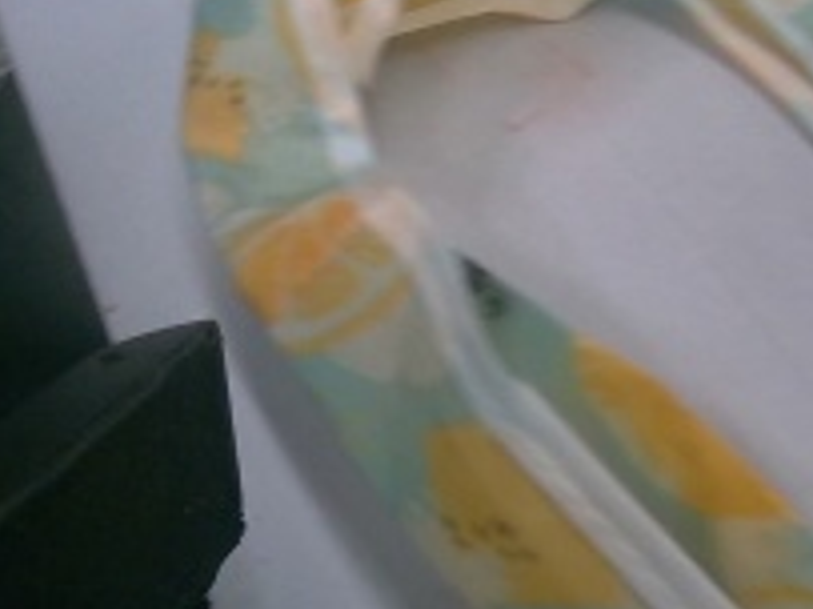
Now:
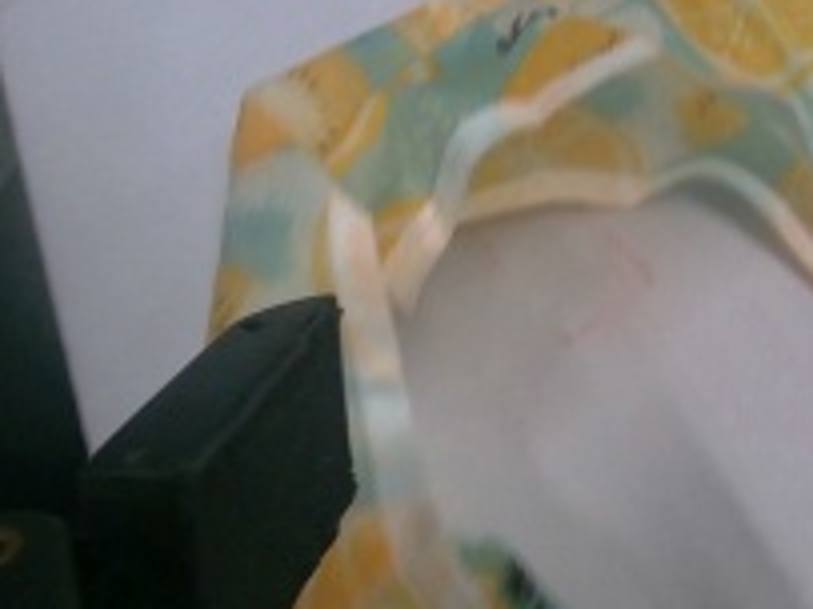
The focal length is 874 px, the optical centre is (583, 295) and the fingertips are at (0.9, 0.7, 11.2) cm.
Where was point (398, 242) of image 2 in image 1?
[352, 21]
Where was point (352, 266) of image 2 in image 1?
[311, 17]
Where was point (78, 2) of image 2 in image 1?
out of view
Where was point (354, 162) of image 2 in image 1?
out of view
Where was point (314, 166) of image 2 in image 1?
out of view
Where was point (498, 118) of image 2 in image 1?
out of view
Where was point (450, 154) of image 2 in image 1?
out of view
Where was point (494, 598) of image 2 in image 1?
[458, 282]
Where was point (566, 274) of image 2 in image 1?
[509, 77]
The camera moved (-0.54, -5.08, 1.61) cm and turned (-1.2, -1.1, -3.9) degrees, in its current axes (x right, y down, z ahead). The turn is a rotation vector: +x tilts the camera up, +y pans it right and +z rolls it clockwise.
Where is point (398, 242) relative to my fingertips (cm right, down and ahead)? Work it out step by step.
In image 1: (352, 21)
Lens distortion: small
Corrected for the turn = (352, 21) rotated by (1.2, 1.1, 3.9) degrees = (388, -12)
Shift in y = -12 - 242 = -254 px
Pixels from centre = -12 - 295 = -307 px
Depth = (focal length * move down - pixels from centre * move ahead) / shift = (874 * (-5.08) - (-307) * 1.61) / (-254) = (-4439.92 - (-494.27)) / (-254) = -3945.65 / (-254) = 15.5 cm
Right of the camera = (x - centre x) * depth / focal length = (398 - 583) * 15.5 / 874 = -3.3 cm
Down from the camera = (y - centre y) * depth / focal length = (242 - 295) * 15.5 / 874 = -0.9 cm
From the fingertips = (right, down, depth) - fingertips = (-3.3, -0.9, 15.5) - (0.9, 0.7, 11.2) = (-4.2, -1.6, 4.3) cm
Would the fingertips close on that exact spot? no
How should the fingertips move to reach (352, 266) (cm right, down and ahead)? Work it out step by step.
In image 1: (311, 17)
Lens distortion: small
Corrected for the turn = (311, 17) rotated by (1.2, 1.1, 3.9) degrees = (348, -19)
Shift in y = -19 - 266 = -285 px
Pixels from centre = -19 - 295 = -314 px
Depth = (focal length * move down - pixels from centre * move ahead) / shift = (874 * (-5.08) - (-314) * 1.61) / (-285) = (-4439.92 - (-505.54)) / (-285) = -3934.38 / (-285) = 13.8 cm
Right of the camera = (x - centre x) * depth / focal length = (352 - 583) * 13.8 / 874 = -3.6 cm
Down from the camera = (y - centre y) * depth / focal length = (266 - 295) * 13.8 / 874 = -0.5 cm
From the fingertips = (right, down, depth) - fingertips = (-3.6, -0.5, 13.8) - (0.9, 0.7, 11.2) = (-4.5, -1.2, 2.6) cm
Would the fingertips close on that exact spot? no
